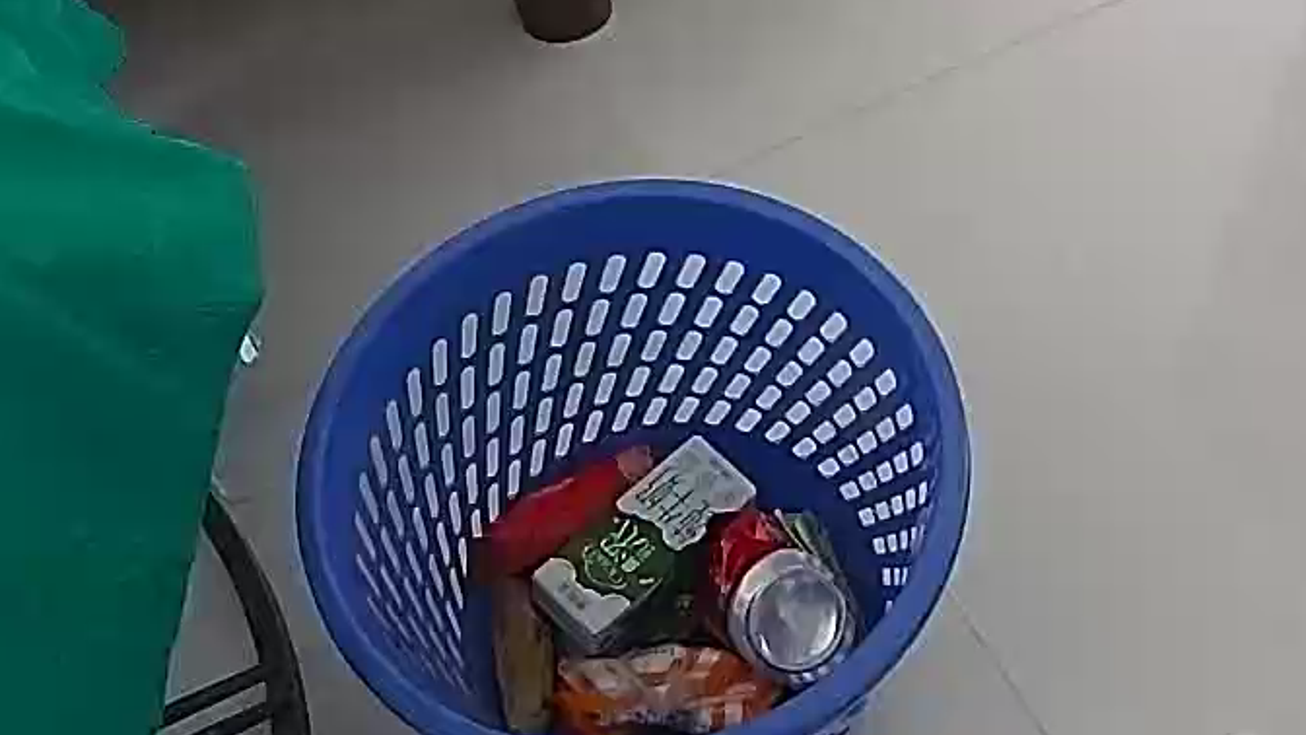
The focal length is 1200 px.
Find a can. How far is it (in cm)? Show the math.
Position in the image: (770, 597)
Opposite edges: (727, 643), (811, 555)
Size in the image = sqrt((811 - 727)^2 + (643 - 555)^2) = 122 px
True size: about 5.9 cm
Depth = focal length * true size / size in the image = 1200 * 5.9 / 122 = 58.0 cm
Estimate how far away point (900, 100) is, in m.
0.859
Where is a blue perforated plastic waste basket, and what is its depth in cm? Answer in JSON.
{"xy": [630, 308], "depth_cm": 56.5}
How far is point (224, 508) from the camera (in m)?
0.739
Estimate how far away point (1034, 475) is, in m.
0.707
